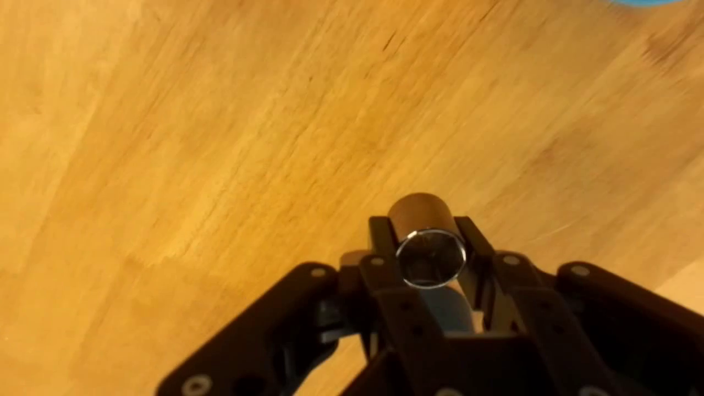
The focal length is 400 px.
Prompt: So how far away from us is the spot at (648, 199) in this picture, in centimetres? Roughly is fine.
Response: 27 cm.

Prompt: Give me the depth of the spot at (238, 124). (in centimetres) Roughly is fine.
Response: 24 cm.

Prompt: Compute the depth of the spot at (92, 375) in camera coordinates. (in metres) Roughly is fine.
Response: 0.34 m.

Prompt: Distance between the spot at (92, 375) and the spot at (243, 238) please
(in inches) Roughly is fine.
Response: 8 in.

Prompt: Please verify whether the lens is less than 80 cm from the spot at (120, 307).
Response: Yes.

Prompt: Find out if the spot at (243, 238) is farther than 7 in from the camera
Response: Yes.

